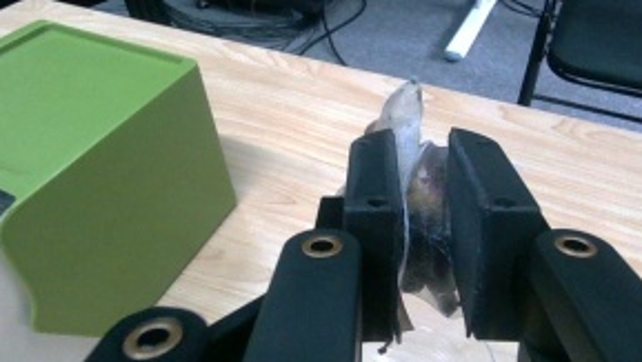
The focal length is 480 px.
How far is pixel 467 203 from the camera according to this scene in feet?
0.27

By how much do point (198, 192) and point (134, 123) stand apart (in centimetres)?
8.1

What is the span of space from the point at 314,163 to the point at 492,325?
33.0 centimetres

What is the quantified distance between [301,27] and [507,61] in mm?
751

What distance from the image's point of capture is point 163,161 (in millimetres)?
289

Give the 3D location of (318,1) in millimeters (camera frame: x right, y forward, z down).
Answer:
(-5, 1675, -635)

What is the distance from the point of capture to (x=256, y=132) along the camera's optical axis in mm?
440

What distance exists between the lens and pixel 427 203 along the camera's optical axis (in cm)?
9.3

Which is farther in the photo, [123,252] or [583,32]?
[583,32]

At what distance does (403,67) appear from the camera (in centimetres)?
155.4

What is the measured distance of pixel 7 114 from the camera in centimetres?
27.2

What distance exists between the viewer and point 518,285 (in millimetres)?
77

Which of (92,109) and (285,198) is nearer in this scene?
(92,109)

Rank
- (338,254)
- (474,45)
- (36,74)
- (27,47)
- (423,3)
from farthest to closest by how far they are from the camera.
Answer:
(423,3) > (474,45) > (27,47) > (36,74) > (338,254)

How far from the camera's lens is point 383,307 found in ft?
0.27

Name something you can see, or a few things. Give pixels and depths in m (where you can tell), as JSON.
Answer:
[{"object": "clear sachet", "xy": [405, 118]}, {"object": "lid", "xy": [45, 107], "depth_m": 0.275}]

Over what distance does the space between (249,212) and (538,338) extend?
314 mm

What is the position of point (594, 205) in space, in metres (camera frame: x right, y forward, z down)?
(0.209, 0.350, 0.019)
